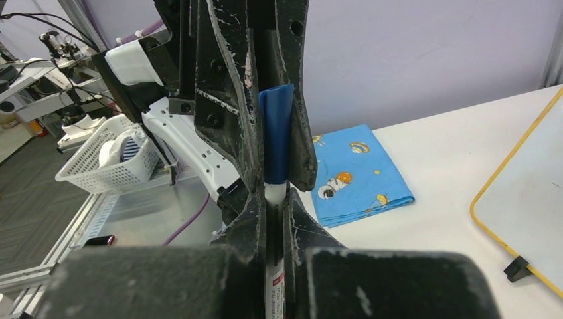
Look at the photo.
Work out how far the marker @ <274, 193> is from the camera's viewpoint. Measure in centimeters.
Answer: Approx. 12.0 cm.
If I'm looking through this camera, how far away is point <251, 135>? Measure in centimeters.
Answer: Approx. 11.1 cm.
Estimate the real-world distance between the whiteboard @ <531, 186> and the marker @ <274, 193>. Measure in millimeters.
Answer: Approx. 435 mm.
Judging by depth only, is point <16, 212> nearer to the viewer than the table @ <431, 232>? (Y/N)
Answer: N.
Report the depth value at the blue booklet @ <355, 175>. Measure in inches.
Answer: Approx. 24.2 in.
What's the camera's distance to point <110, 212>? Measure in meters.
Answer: Approx. 0.774 m.
